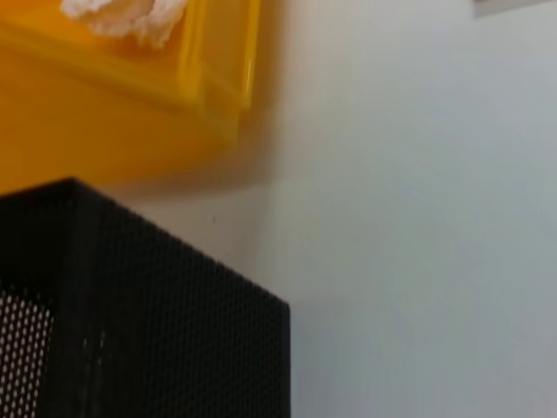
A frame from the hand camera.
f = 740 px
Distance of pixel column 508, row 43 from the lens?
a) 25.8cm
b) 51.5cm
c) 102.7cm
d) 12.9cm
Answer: a) 25.8cm
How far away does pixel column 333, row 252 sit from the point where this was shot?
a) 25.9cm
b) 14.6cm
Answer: a) 25.9cm
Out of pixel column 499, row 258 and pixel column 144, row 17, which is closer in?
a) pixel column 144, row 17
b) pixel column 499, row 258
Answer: b) pixel column 499, row 258
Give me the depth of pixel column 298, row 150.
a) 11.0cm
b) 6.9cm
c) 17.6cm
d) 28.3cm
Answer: d) 28.3cm
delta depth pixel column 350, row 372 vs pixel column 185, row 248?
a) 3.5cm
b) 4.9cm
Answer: a) 3.5cm
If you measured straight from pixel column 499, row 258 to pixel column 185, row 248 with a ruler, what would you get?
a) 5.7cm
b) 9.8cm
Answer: b) 9.8cm
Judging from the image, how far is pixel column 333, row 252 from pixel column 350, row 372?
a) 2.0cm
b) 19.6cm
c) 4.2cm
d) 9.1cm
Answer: c) 4.2cm
